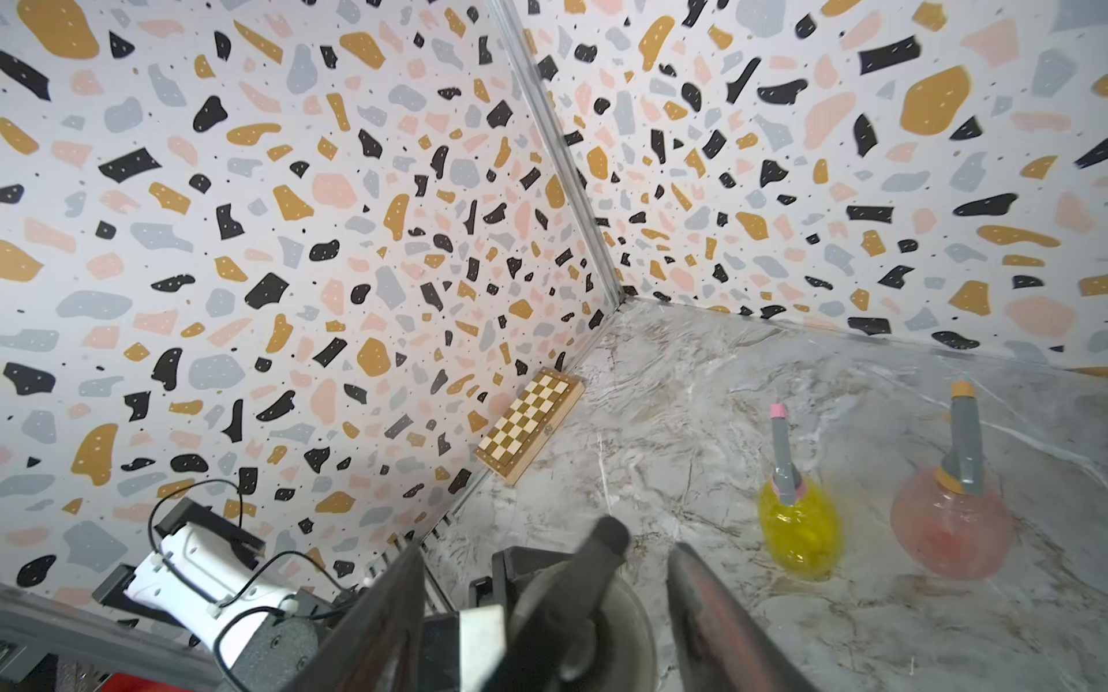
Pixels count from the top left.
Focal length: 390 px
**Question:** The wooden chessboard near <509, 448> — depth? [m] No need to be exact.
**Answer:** It's about 0.77 m away.

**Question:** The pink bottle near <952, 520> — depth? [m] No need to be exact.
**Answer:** It's about 0.37 m away.

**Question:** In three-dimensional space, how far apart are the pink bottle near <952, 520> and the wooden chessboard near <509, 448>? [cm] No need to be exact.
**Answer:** Roughly 61 cm in a straight line.

